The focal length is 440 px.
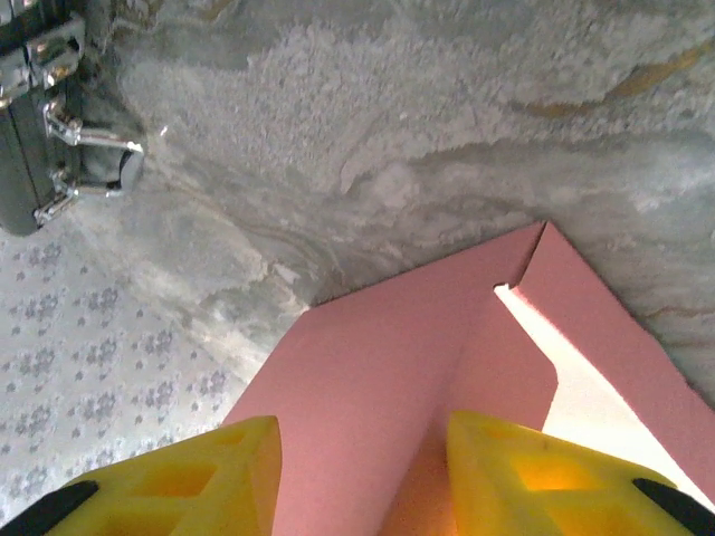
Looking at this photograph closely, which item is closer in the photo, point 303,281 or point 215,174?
point 215,174

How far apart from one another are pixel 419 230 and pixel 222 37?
9.5cm

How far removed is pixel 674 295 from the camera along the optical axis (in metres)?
0.123

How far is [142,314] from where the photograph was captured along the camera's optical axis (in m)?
0.748

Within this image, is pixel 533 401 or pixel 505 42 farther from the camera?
pixel 533 401

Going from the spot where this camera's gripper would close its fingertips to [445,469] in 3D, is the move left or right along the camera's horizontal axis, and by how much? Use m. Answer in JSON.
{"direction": "right", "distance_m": 0.017}

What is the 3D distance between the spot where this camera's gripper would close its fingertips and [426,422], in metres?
0.015

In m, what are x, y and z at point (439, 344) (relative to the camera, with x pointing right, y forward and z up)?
(0.022, 0.119, -0.021)

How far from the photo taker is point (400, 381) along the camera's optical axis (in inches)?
4.74

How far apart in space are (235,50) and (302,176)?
2.09 inches

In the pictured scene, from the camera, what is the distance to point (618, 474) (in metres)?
0.064

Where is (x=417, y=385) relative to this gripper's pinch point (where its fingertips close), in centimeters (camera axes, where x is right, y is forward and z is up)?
(1.4, 1.9, 0.5)

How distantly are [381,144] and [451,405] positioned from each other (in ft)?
0.277

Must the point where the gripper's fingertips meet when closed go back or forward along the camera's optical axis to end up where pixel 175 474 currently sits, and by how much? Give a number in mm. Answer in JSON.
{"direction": "back", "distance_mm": 21}

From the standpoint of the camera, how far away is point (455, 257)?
15.6 cm

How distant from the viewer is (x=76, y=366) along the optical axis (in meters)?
0.692

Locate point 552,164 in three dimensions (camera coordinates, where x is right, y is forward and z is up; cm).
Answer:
(5.0, 11.3, 2.7)

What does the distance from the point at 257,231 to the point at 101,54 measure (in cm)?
11.0

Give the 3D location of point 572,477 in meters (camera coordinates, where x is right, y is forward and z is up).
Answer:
(0.034, 0.069, -0.034)

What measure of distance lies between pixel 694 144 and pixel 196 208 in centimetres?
25.1

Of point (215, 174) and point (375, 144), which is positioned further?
point (215, 174)

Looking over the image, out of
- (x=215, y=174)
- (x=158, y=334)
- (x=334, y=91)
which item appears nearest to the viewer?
(x=334, y=91)

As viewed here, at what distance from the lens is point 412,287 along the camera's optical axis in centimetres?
16.8

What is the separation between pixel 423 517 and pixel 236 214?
19.6cm

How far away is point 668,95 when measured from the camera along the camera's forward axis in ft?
0.286

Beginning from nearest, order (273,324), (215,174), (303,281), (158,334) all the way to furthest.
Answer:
(215,174) → (303,281) → (273,324) → (158,334)

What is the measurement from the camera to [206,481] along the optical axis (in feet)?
0.237
